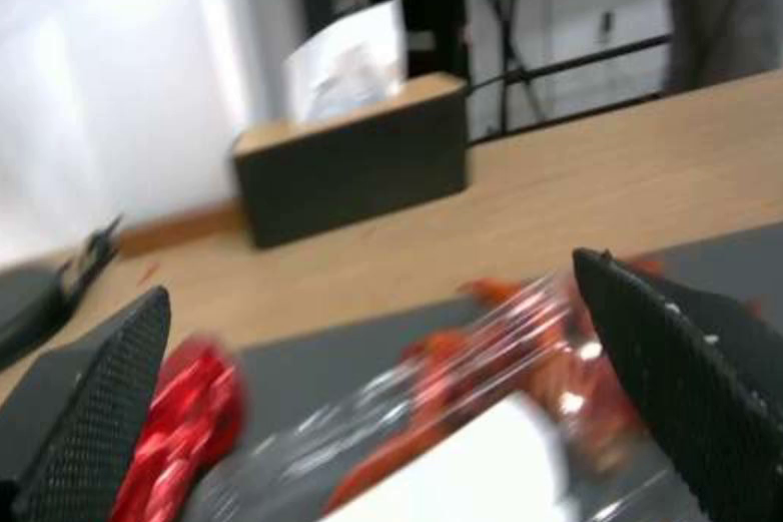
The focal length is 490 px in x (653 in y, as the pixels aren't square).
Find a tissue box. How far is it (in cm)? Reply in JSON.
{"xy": [353, 159], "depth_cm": 50.3}
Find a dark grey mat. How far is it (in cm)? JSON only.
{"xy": [317, 371], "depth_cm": 35.8}
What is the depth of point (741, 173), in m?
0.432
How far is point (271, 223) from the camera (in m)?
0.523
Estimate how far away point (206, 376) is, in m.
0.312
